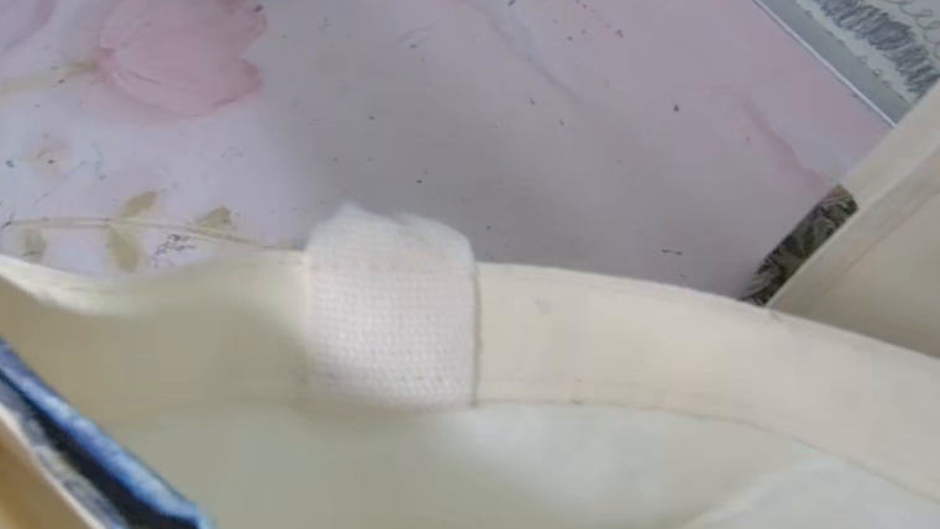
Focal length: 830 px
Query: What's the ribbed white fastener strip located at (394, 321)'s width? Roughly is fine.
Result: roughly 4 cm
